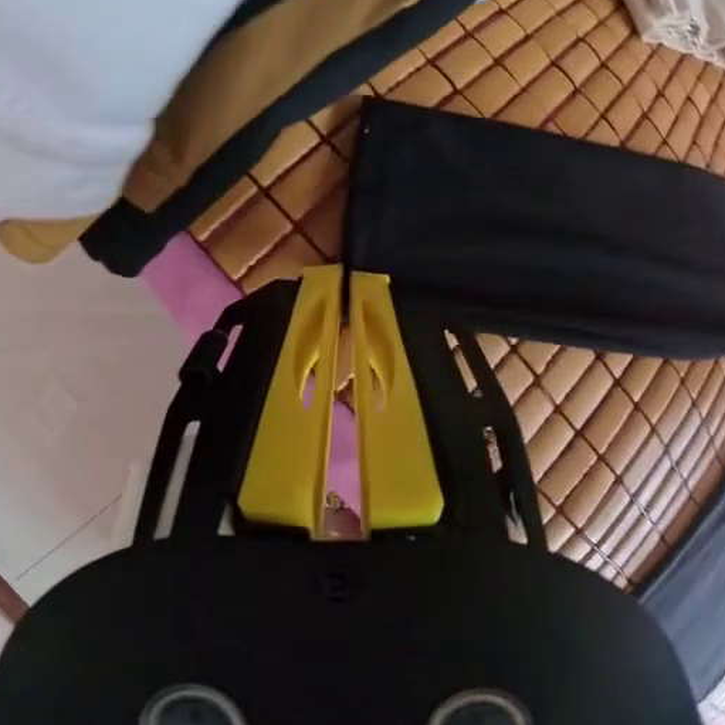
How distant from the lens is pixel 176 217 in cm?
15.6

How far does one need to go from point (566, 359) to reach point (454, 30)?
0.733 feet

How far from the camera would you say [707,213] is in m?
0.234

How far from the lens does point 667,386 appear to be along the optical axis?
245mm

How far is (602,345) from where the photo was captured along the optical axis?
0.750ft

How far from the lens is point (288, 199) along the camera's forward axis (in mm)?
193

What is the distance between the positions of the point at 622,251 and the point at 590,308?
47 mm

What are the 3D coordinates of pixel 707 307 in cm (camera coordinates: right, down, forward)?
(26.6, -2.6, 24.1)

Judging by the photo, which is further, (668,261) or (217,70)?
(668,261)

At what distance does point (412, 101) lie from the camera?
196 mm

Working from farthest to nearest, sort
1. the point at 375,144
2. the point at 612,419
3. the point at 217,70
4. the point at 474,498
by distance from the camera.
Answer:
the point at 612,419 > the point at 375,144 > the point at 217,70 > the point at 474,498

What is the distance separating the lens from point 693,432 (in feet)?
0.841

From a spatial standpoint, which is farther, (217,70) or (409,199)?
(409,199)

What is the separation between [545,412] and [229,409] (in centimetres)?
20.4

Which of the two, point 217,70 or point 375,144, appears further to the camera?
point 375,144

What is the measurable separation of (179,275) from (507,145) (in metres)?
0.208

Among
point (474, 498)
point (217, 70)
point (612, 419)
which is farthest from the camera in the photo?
point (612, 419)

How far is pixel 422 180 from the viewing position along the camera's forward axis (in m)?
0.199

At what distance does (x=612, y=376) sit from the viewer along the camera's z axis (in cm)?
23.6

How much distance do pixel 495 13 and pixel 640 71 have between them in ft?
0.461

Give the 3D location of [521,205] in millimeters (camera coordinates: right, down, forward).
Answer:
(93, -87, 208)

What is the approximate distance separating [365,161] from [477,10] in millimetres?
151

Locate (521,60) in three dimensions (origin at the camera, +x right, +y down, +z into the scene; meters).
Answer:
(0.111, -0.195, 0.203)
